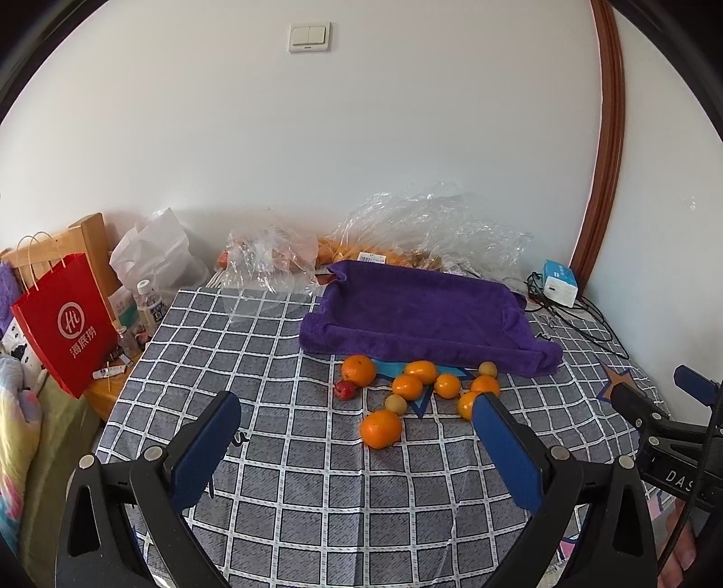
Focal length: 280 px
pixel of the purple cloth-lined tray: column 424, row 308
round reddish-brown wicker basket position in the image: not in frame
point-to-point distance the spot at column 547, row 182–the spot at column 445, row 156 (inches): 12
